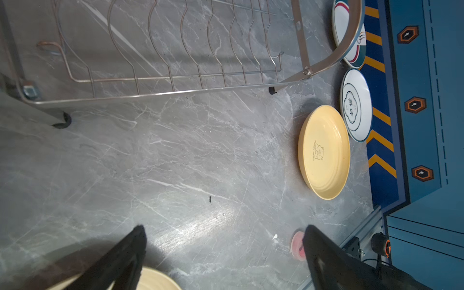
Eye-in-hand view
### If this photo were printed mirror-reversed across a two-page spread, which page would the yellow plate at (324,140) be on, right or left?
left

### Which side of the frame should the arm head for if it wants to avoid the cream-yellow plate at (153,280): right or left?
right

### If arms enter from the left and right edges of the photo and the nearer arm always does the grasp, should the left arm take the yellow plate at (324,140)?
no

